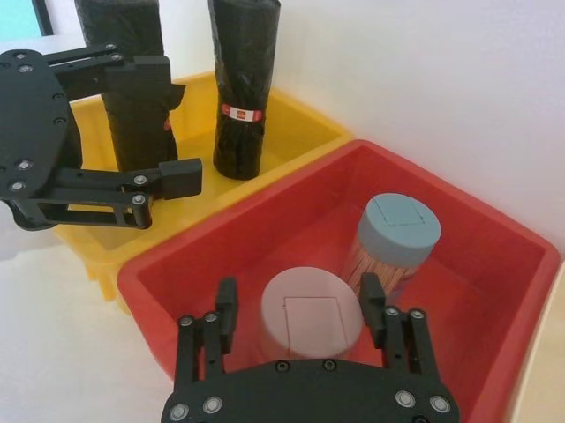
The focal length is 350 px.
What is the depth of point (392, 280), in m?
0.22
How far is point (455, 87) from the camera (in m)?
0.26
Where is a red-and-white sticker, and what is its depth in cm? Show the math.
Location: (242, 115)
Endpoints: (222, 110), (261, 117)
Size in pixels = sqrt((261 - 222)^2 + (117 - 110)^2) = 40 px
Real size ≈ 3.4 cm
Distance = focal length * real size / size in pixels = 350 * 3.4 / 40 = 29.8 cm
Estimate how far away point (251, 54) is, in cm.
26.1
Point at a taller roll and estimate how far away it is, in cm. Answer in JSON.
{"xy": [244, 24], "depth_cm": 24.4}
